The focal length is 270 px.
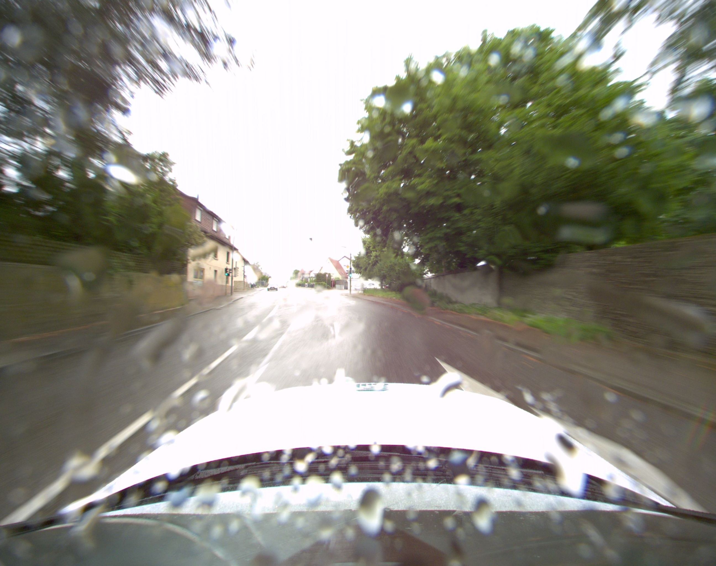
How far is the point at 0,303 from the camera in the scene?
22.5 feet

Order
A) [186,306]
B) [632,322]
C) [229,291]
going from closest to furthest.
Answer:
[632,322], [186,306], [229,291]

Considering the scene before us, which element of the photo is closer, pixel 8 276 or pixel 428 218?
pixel 8 276

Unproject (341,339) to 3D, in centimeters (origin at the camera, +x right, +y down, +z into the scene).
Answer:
(-58, 152, 711)

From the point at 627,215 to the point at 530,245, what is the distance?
2.79 m

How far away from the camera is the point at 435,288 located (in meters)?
23.0

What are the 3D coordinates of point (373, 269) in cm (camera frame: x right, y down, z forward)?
(141, -162, 3516)

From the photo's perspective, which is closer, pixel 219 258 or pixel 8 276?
pixel 8 276

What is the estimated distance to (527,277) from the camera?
10241mm

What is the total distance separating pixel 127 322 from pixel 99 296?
152cm

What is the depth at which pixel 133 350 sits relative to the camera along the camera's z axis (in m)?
6.40

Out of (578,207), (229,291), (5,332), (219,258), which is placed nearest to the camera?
(5,332)

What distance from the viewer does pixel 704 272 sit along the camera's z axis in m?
4.94

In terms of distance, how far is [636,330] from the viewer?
6090mm

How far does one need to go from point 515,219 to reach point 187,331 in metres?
11.4

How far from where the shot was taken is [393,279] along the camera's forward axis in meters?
26.8

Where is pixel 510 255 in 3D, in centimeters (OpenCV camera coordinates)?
(536, -94, 976)

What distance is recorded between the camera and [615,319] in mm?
6607

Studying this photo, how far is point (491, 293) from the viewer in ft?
41.4

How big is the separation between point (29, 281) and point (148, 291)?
599 cm

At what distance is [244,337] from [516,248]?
910 centimetres

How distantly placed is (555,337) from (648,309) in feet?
6.04
